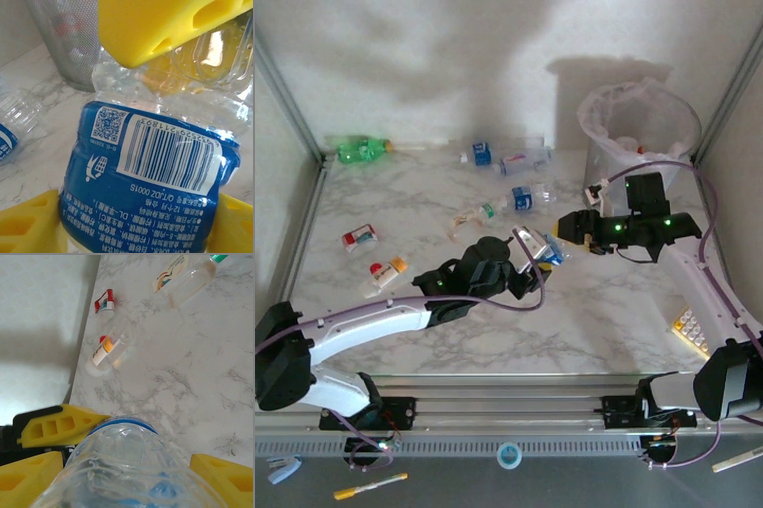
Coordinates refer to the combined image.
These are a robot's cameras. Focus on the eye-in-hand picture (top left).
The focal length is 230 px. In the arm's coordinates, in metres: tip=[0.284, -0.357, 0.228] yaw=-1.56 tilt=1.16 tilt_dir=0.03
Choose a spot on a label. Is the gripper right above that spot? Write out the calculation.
Label: at (141, 172)
Where the gripper would land: (136, 207)
Offset right in the picture ≈ 0.003 m
Offset up in the picture ≈ -0.002 m
Picture right, in the arm's axes = (cos(yaw), sin(yaw)) = (cos(-1.56), sin(-1.56)) = (0.011, -1.000)
Picture up, in the arm's axes = (-sin(yaw), cos(yaw)) = (1.000, 0.011)
Move = offset right × picture right + offset up × picture up = 0.003 × (0.011, -1.000) + (-0.002) × (1.000, 0.011) = (-0.002, -0.003) m
Target = tip + move = (0.284, -0.357) + (-0.002, -0.003) = (0.282, -0.360) m
Length of the move = √((-0.002)² + (-0.003)²) = 0.004 m
Lined up (within 0.02 m)? 0.004 < 0.02, so yes
